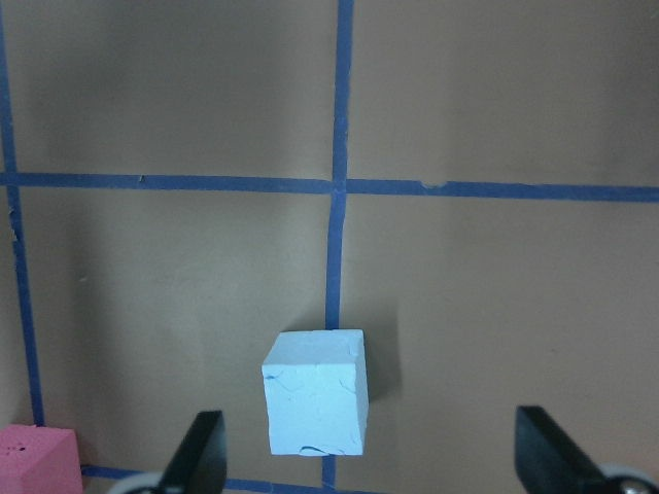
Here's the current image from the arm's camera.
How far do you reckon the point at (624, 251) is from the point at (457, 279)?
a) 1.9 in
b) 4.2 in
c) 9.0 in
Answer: b) 4.2 in
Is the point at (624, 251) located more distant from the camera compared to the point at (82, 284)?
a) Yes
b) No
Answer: b) No
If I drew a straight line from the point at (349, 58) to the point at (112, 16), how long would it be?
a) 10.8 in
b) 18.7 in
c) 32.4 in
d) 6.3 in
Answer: d) 6.3 in
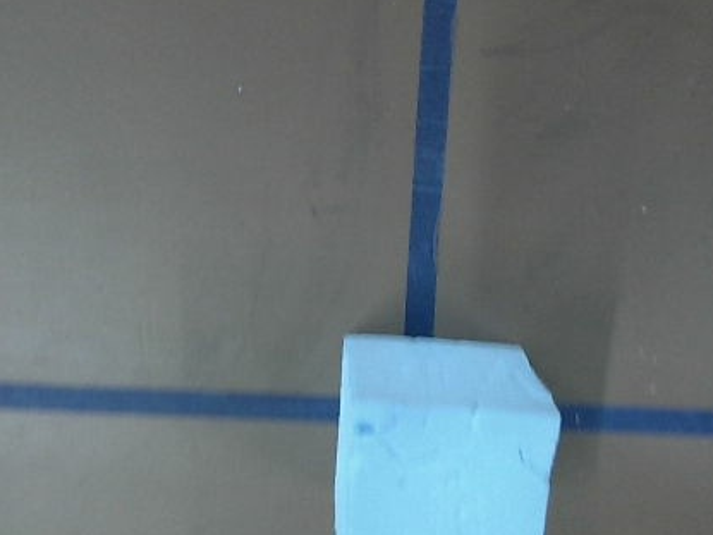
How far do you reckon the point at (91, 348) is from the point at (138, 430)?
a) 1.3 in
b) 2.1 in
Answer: a) 1.3 in
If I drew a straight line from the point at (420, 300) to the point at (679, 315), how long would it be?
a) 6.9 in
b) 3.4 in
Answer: b) 3.4 in
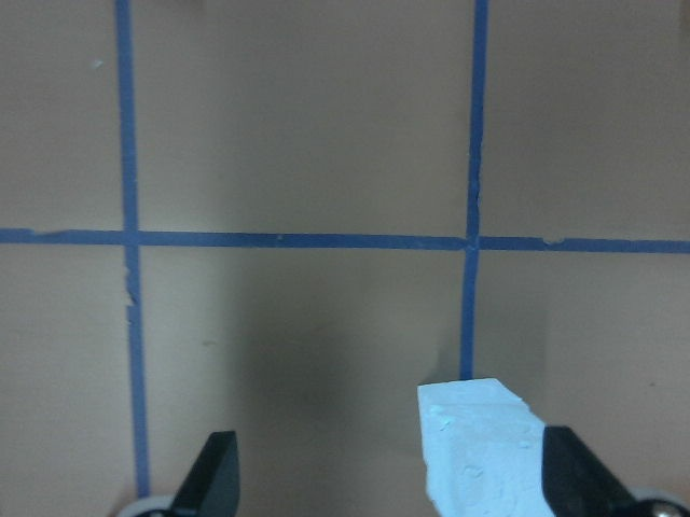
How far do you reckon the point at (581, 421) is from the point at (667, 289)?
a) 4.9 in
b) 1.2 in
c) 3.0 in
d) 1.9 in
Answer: a) 4.9 in
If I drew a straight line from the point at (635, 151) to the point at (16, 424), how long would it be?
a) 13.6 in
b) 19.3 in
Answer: b) 19.3 in
